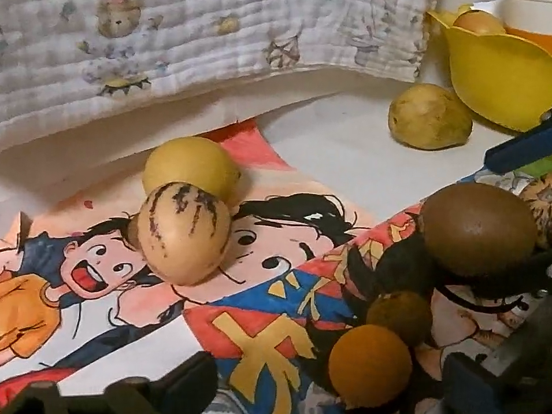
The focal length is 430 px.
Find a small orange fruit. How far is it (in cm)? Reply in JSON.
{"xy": [369, 360], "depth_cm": 15.9}
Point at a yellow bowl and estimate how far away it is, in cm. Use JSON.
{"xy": [504, 76], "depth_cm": 32.4}
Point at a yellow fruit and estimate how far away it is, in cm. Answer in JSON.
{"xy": [199, 162], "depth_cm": 25.1}
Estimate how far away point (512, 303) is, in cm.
21.1
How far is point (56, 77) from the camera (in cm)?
19.0
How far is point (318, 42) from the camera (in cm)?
30.8
